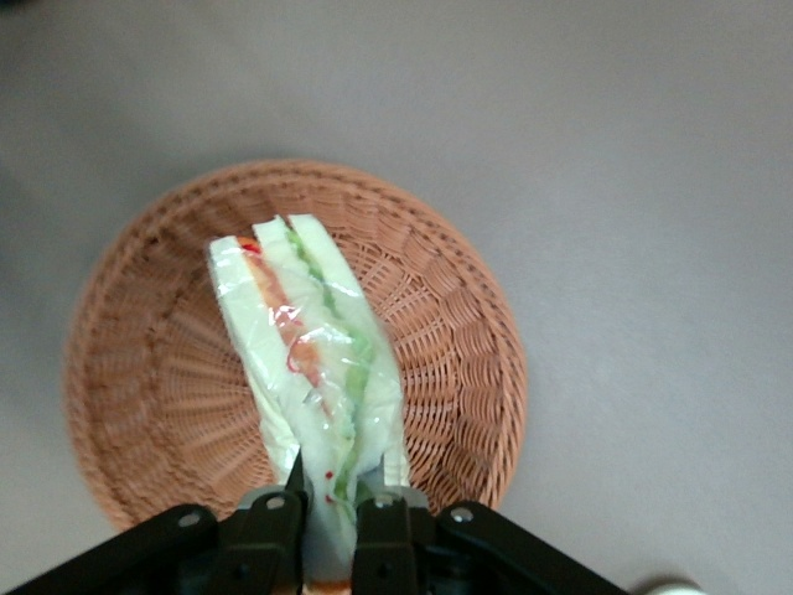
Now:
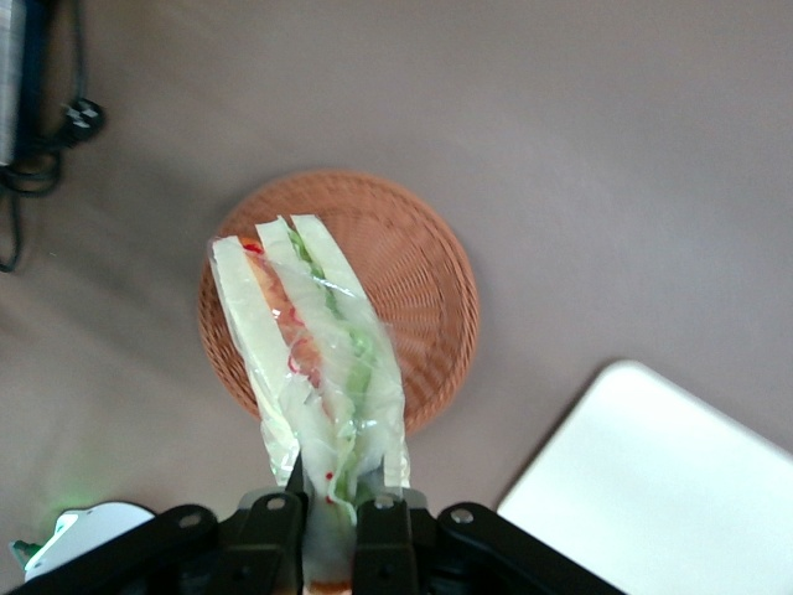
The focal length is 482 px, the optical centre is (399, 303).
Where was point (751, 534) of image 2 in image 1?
out of view
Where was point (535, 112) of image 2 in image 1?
[676, 190]
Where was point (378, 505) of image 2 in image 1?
on the gripper
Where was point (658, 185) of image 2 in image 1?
out of view
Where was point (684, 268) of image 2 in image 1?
out of view
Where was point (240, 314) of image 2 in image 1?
moved
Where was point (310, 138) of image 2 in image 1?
[341, 119]
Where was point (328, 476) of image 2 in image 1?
moved
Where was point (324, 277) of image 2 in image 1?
moved
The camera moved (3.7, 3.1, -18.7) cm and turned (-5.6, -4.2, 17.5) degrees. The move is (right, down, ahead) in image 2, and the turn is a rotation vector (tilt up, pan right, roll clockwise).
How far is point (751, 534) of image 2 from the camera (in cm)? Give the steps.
In image 1: out of view, so can't triangulate
Estimated depth ≈ 57.0 cm
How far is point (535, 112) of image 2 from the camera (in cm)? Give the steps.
In image 1: (676, 190)
Lens distortion: small
Corrected for the turn = (676, 190) rotated by (5.6, 4.2, -17.5) degrees = (677, 42)
Parallax in x = 677 − 535 = 142 px
Pixels from centre = 677 − 399 = 278 px
Depth = (focal length × move right − pixels from centre × move ahead) ÷ parallax = (482 × 3.7 − 278 × (-18.7)) ÷ 142 = (1783.4 − (-5198.6)) ÷ 142 = 6982 ÷ 142 = 49.2 cm
